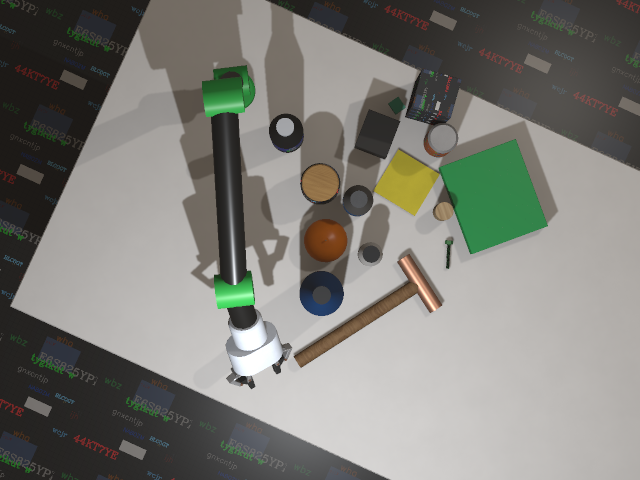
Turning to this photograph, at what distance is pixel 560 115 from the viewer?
3966mm

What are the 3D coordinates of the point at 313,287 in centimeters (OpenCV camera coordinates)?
(-1.1, 8.0, 294.8)

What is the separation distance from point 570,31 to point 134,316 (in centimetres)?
134.3

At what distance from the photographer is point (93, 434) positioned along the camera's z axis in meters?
3.956

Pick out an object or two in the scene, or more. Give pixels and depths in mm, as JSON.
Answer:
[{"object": "box", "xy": [377, 134], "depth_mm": 3115}, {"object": "cylinder", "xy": [443, 211], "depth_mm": 3111}]

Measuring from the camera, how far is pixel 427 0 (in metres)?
3.968

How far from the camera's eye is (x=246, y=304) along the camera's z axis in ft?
8.929

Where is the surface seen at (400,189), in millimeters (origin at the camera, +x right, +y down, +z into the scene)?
(145, -91, 3177)

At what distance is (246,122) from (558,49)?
105.5 cm

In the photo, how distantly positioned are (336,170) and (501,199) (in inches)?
11.90

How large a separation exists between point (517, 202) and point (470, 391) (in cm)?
35.3

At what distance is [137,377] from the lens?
3958mm

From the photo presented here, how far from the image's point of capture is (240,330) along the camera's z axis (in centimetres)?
276.5

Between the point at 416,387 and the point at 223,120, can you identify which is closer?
the point at 223,120

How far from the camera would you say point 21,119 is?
3.963 meters

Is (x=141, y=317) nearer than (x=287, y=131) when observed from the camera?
No

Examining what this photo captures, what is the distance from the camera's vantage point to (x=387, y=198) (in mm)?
3177

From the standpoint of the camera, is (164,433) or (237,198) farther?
(164,433)
